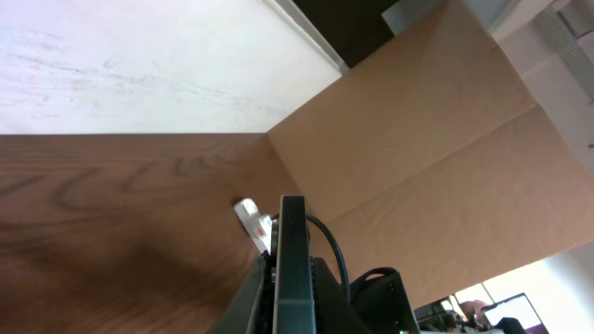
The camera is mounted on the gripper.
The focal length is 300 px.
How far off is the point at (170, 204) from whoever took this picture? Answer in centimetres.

The point at (170, 204) sits 57.0cm from the camera.

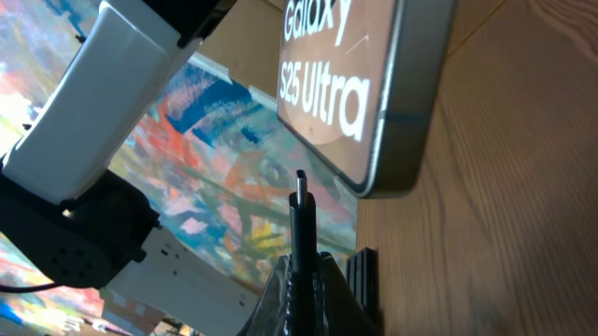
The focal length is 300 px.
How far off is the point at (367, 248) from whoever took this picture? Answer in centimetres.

The point at (367, 248) sits 54.9cm from the camera.

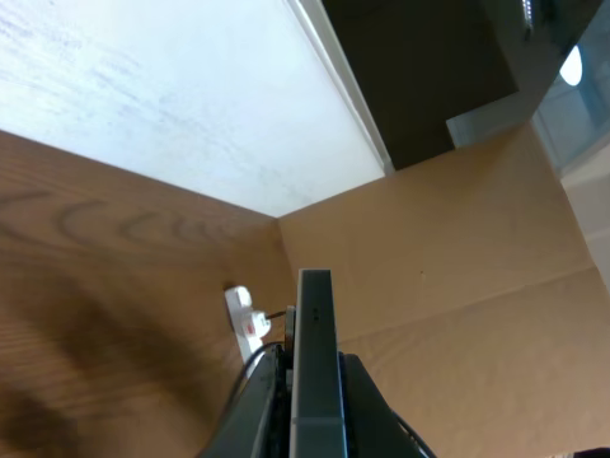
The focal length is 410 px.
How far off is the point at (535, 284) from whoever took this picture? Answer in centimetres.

The point at (535, 284) sits 100.7cm from the camera.

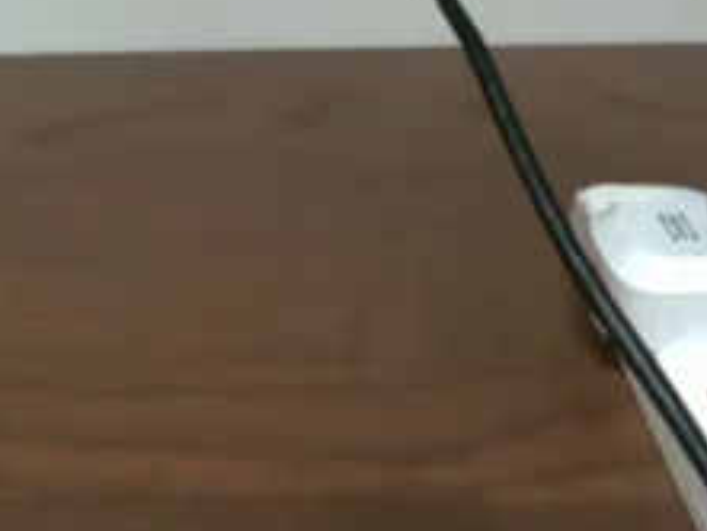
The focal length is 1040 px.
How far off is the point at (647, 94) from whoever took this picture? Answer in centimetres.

The point at (647, 94) sits 55.8cm from the camera.

